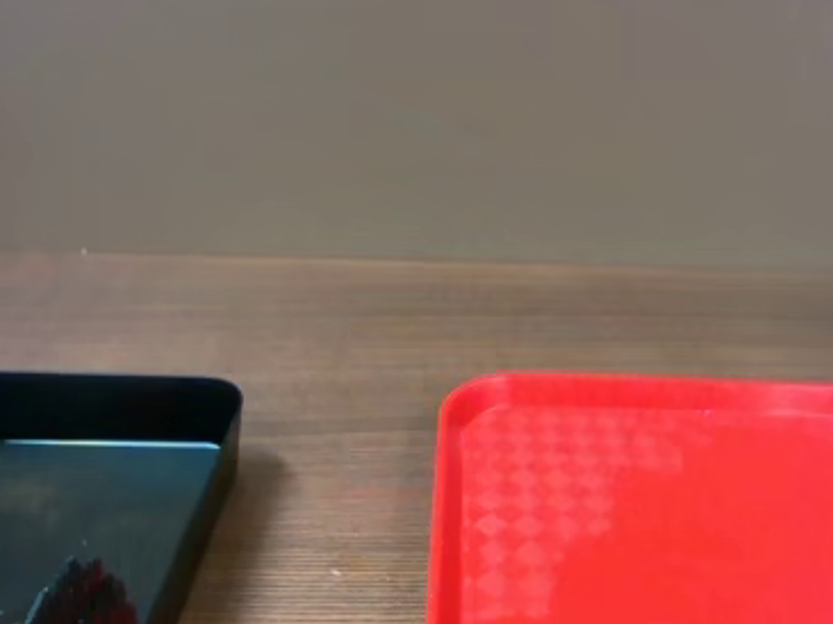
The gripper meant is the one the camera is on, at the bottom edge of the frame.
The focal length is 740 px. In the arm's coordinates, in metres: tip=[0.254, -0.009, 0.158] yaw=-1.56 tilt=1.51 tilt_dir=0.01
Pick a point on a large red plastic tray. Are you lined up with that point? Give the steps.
Large red plastic tray: at (674, 515)
Going straight down, the gripper lands: below the image
Gap right in the image: about 0.098 m
Gap up in the image: about 0.208 m
Image right, in the arm's axes = (cos(yaw), sin(yaw)) = (cos(-1.56), sin(-1.56)) = (0.011, -1.000)
Image up, in the arm's axes = (-sin(yaw), cos(yaw)) = (1.000, 0.011)
Move = gap right * image right + gap up * image up = 0.098 * (0.011, -1.000) + 0.208 * (1.000, 0.011) = (0.209, -0.096) m
Goal = tip + move = (0.254, -0.009) + (0.209, -0.096) = (0.463, -0.105) m
Distance to move = sqrt(0.209^2 + (-0.096)^2) = 0.230 m
Lined up (within 0.02 m)? 0.230 >= 0.02, so no
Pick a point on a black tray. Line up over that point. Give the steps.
Black tray: at (23, 470)
Going straight down, the gripper lands: below the image
Gap right in the image: about -0.220 m
Gap up in the image: about 0.213 m
Image right, in the arm's axes = (cos(yaw), sin(yaw)) = (cos(-1.56), sin(-1.56)) = (0.011, -1.000)
Image up, in the arm's axes = (-sin(yaw), cos(yaw)) = (1.000, 0.011)
Move = gap right * image right + gap up * image up = -0.220 * (0.011, -1.000) + 0.213 * (1.000, 0.011) = (0.211, 0.222) m
Goal = tip + move = (0.254, -0.009) + (0.211, 0.222) = (0.465, 0.213) m
Distance to move = sqrt(0.211^2 + 0.222^2) = 0.306 m
Already lined up (within 0.02 m)? 0.306 >= 0.02, so no
